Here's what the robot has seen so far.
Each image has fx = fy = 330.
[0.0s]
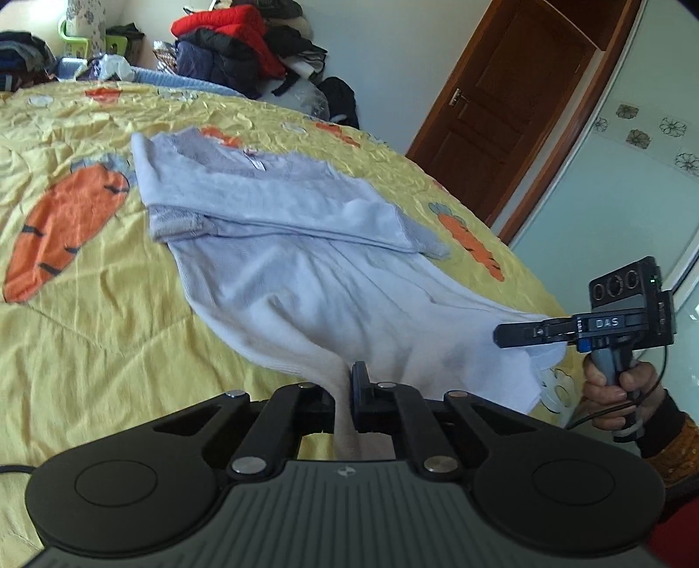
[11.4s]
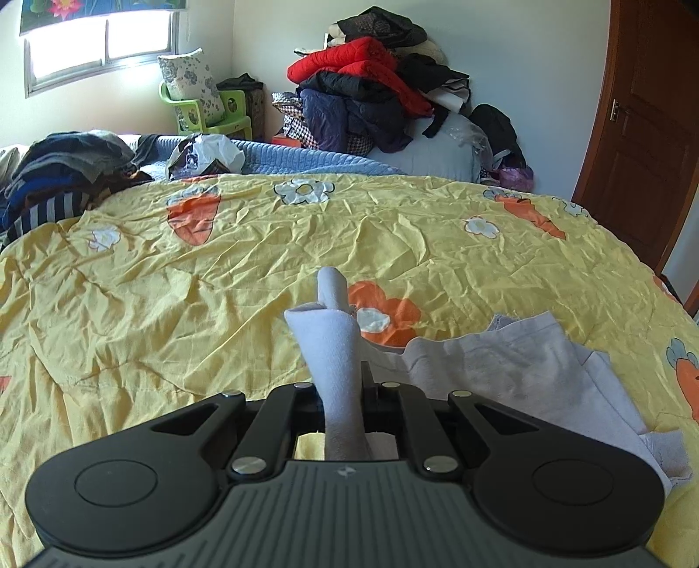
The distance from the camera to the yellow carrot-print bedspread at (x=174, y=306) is 11.0 inches.
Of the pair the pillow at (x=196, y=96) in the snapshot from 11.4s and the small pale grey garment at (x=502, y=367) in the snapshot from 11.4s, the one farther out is the pillow.
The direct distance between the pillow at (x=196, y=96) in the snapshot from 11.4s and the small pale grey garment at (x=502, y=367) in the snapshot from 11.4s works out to 79.8 inches.
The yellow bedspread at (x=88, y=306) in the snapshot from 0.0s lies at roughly 6.3 inches from the camera.
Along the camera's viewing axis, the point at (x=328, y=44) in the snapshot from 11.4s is 55.2 inches out.
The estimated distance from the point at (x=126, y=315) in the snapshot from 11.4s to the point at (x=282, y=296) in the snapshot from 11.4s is 6.3 inches.
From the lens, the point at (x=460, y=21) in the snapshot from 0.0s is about 60.3 inches away.
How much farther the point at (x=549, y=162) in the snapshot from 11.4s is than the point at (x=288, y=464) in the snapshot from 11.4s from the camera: 58.5 inches.
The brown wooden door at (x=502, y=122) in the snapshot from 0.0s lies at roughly 75.8 inches from the camera.
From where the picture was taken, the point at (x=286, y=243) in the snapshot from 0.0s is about 11.7 inches away.
